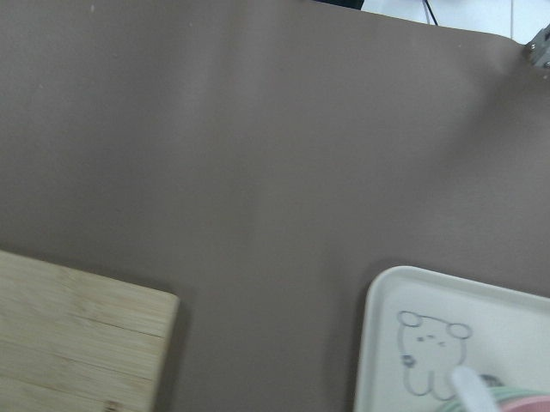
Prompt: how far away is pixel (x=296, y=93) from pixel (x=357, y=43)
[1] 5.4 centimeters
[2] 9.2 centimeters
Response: 2

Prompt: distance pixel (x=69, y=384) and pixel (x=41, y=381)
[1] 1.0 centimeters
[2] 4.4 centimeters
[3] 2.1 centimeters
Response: 3

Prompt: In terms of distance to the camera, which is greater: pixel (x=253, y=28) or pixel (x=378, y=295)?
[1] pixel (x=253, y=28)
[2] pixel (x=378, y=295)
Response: 1

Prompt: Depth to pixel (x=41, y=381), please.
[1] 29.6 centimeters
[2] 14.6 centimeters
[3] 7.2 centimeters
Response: 1

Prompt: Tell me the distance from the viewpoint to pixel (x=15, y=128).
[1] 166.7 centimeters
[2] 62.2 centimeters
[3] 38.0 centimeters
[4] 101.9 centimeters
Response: 3

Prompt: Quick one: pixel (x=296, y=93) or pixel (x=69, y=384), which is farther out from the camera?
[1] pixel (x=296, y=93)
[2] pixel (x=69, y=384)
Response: 1

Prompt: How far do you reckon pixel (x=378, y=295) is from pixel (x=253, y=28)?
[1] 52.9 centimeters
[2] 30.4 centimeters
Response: 2

